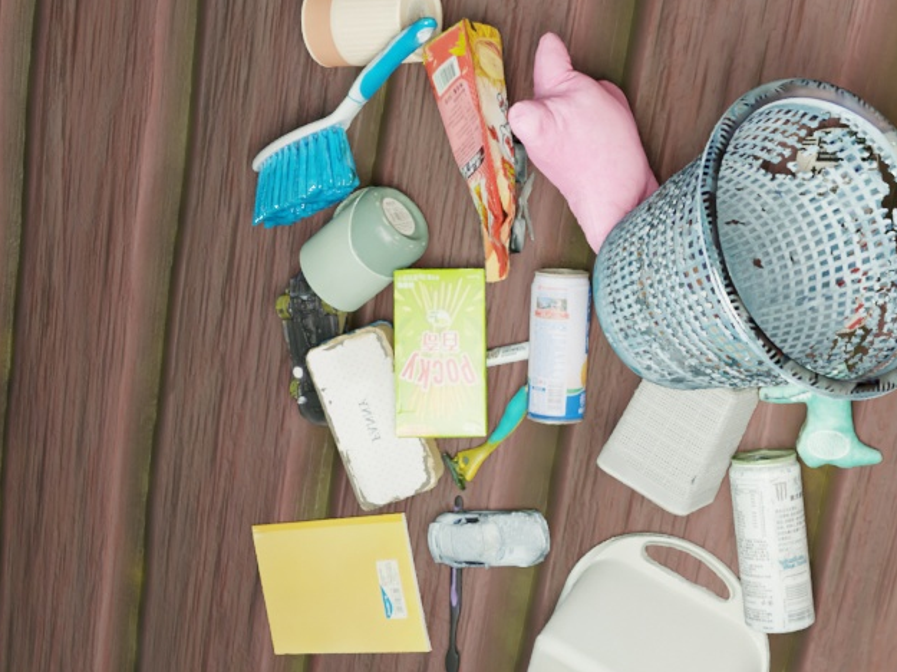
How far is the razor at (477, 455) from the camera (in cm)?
124.6
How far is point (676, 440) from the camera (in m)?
1.07
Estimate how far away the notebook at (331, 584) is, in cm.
138.5
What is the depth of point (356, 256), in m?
1.23
